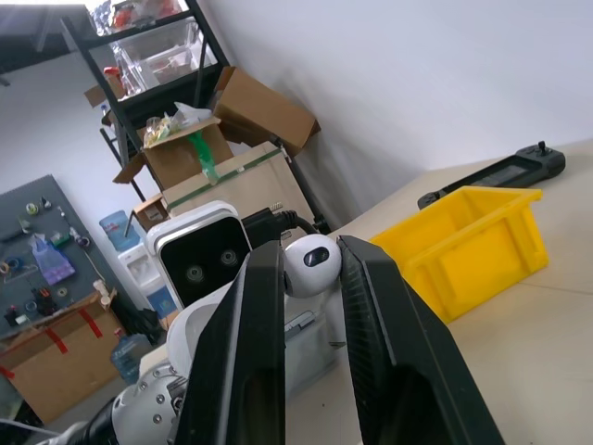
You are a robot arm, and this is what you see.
Q1. Which is the closer of the two, the spot at (478, 273) or the earbuds located at (309, 265)?
Options: the earbuds located at (309, 265) | the spot at (478, 273)
A1. the earbuds located at (309, 265)

Q2. How far back from the lens is the spot at (275, 315)?
Options: 6.6 cm | 4.3 cm
A2. 6.6 cm

Q3. depth of the spot at (254, 246)
Options: 37.2 cm | 20.0 cm
A3. 20.0 cm

Q4. Tell me the distance from the viewpoint to the spot at (349, 331).
Options: 14.6 cm | 25.8 cm | 45.7 cm | 8.3 cm
A4. 8.3 cm

Q5. What distance is the spot at (152, 243) from the camera at?
Options: 17.3 cm | 60.0 cm | 111.7 cm | 32.2 cm
A5. 17.3 cm

Q6. Depth reading at the spot at (422, 225)?
Options: 46.8 cm | 76.4 cm | 28.7 cm
A6. 46.8 cm

